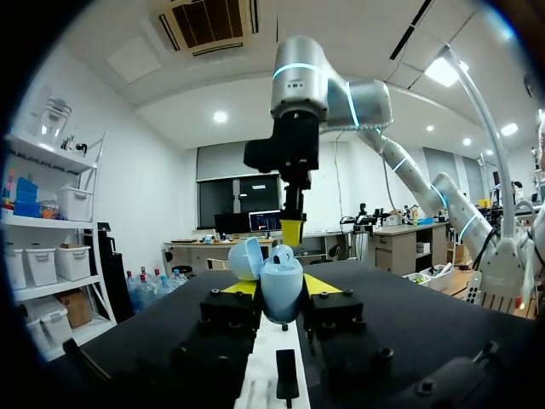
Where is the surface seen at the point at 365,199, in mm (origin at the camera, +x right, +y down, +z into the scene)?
(1502, -146, 2932)

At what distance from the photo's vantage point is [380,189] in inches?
115.94

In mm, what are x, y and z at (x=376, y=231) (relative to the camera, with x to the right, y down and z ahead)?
(1131, 275, 1893)

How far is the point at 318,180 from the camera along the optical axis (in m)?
3.134

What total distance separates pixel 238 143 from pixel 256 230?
170.4cm

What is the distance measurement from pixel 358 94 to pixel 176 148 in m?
3.413

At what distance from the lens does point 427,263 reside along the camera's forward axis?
5.350 feet

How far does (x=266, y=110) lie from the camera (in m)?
2.250

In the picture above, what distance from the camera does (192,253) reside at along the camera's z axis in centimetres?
285.0

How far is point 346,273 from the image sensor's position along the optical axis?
555mm

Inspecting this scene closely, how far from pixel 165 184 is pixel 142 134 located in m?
0.934

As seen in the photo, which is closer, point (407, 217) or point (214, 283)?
point (214, 283)

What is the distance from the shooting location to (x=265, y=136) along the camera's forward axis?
3.064 m

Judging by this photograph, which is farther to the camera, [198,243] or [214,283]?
[198,243]

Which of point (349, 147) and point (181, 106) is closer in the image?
point (181, 106)

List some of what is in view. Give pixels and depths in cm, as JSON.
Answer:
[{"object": "pale blue earbud case", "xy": [281, 294], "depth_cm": 9.6}]

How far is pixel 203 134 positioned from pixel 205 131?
101 mm

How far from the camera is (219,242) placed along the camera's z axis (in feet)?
7.708
